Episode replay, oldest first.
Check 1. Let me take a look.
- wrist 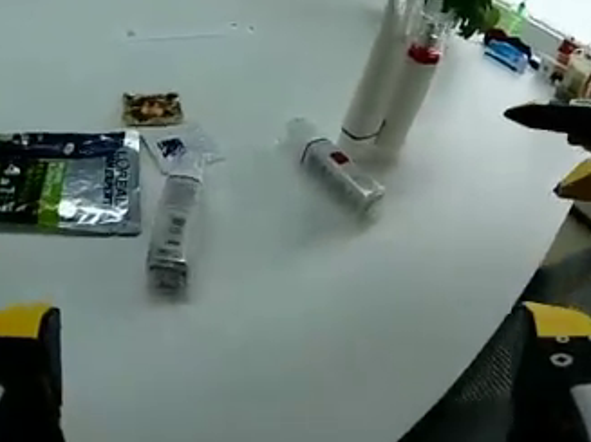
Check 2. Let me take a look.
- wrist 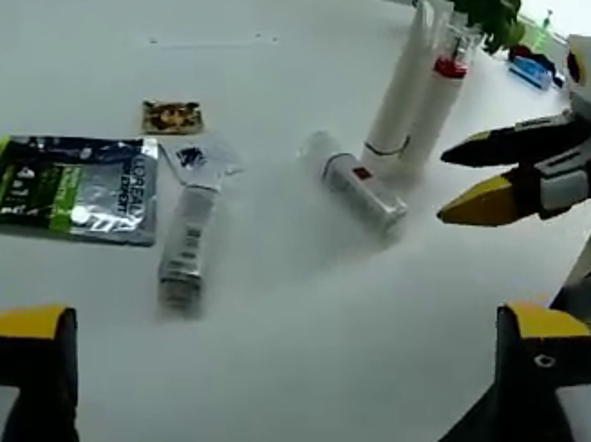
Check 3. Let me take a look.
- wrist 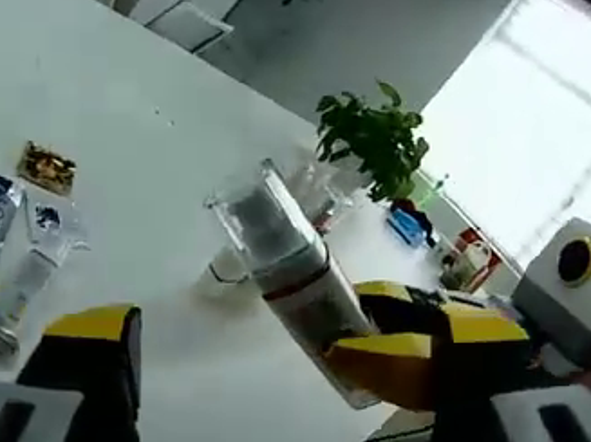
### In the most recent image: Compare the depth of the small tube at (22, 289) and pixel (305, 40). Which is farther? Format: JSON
{"value": "pixel (305, 40)"}

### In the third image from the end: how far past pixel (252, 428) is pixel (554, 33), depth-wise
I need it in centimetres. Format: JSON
{"value_cm": 157.1}

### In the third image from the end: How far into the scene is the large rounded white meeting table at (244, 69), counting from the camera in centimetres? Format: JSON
{"value_cm": 49.8}

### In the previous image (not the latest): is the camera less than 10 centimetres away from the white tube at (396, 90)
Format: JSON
{"value": false}

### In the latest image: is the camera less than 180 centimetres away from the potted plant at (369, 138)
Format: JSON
{"value": true}

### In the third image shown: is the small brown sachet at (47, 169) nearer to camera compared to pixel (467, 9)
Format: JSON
{"value": true}

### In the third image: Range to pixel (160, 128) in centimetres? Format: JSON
{"value_cm": 60.6}

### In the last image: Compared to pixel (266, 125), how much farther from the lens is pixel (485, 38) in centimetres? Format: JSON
{"value_cm": 113.0}

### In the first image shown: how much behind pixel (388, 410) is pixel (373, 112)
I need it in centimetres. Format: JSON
{"value_cm": 13.5}

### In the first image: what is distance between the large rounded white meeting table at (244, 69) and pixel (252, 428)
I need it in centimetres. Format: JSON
{"value_cm": 45.2}

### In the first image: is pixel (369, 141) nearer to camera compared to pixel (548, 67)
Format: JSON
{"value": true}

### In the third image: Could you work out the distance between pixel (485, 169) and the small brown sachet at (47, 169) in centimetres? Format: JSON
{"value_cm": 254.1}

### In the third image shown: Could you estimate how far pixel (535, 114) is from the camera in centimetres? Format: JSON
{"value_cm": 214.1}

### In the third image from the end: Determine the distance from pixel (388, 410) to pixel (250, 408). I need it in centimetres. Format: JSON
{"value_cm": 8.4}

